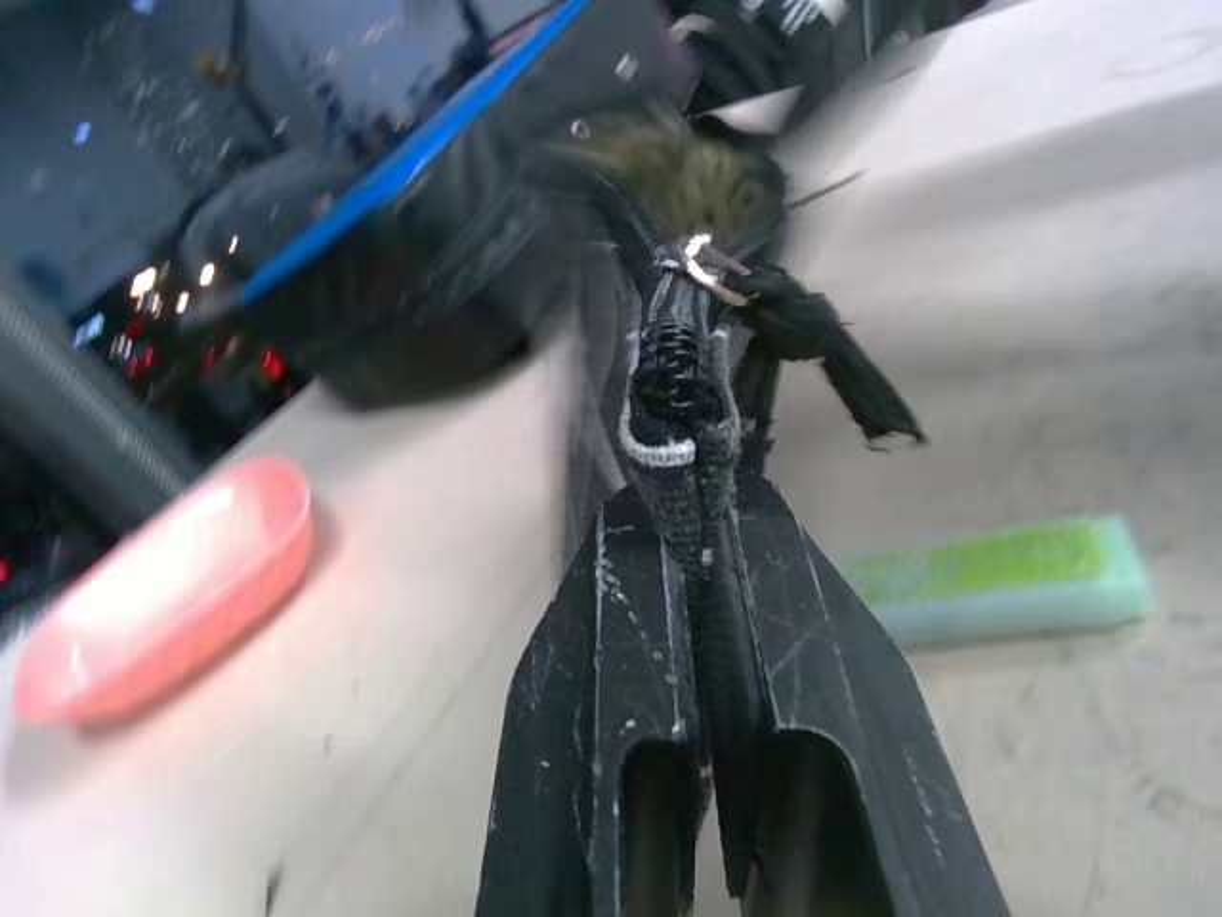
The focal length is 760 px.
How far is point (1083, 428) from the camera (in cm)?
20.5
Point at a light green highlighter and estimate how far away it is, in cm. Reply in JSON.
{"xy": [1072, 574], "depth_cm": 15.9}
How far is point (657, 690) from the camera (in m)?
0.061
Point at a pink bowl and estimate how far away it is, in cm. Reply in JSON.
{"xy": [214, 564], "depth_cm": 38.7}
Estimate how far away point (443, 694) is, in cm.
24.4
